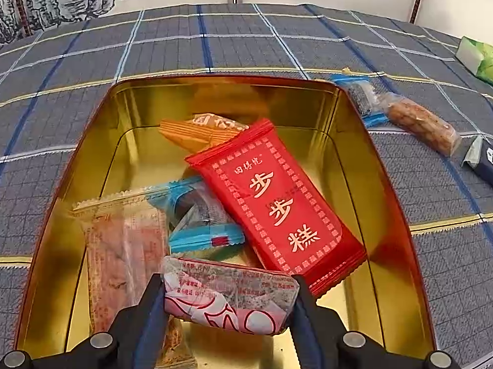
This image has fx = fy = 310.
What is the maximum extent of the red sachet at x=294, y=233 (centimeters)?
around 10.8 centimeters
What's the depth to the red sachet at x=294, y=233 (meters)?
around 0.166 meters
